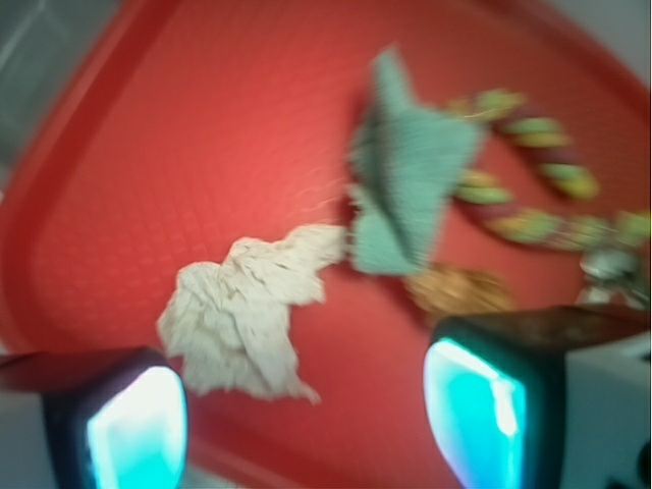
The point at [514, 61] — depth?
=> 181 mm.
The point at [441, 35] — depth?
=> 178 mm.
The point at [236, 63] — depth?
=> 166 mm.
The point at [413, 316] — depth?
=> 160 mm.
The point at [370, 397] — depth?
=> 157 mm.
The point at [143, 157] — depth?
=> 158 mm.
